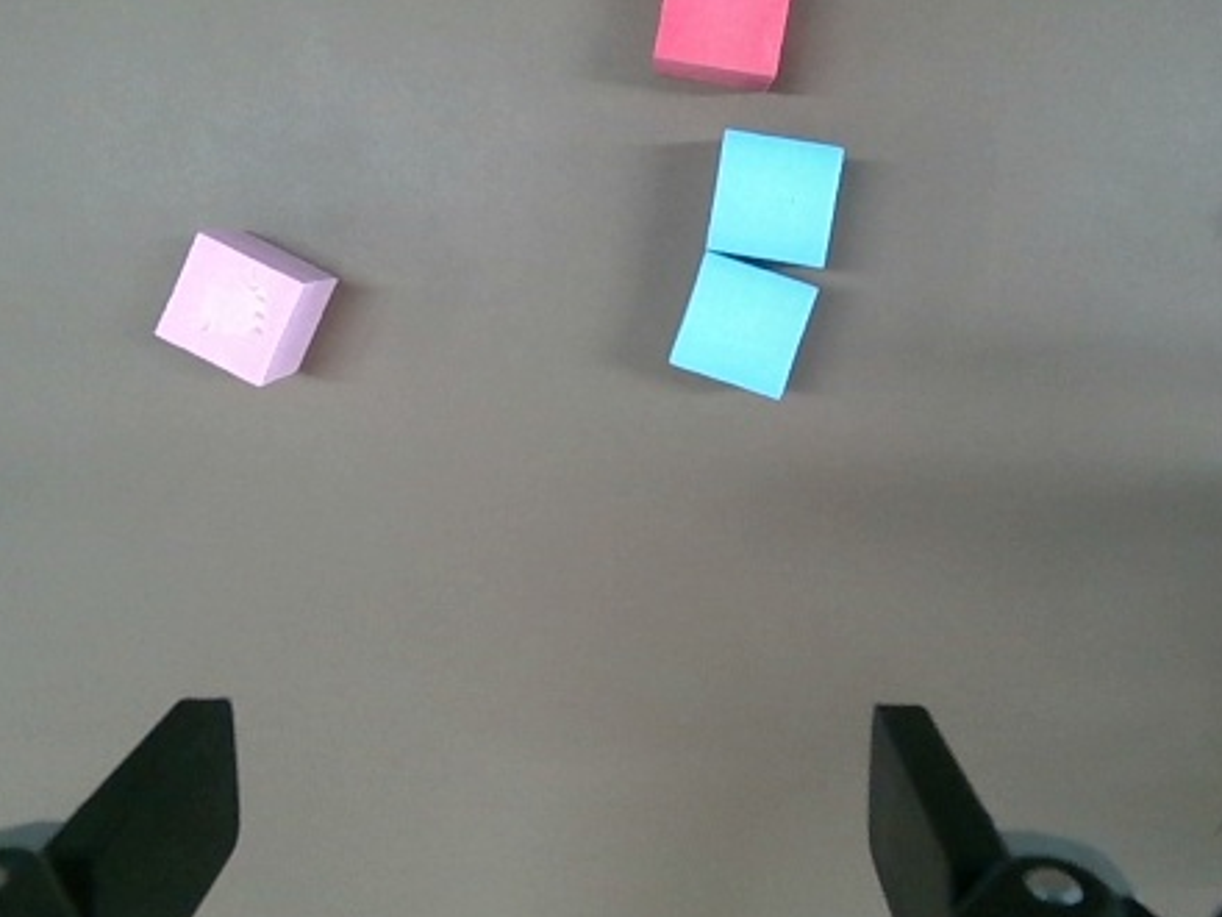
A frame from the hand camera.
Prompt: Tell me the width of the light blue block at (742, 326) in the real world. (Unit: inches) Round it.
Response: 2 inches

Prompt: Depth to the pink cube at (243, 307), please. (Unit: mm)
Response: 557 millimeters

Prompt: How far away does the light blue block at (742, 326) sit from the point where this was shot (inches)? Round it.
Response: 21 inches

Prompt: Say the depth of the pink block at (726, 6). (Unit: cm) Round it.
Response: 53 centimeters

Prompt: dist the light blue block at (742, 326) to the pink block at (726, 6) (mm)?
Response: 157 millimeters

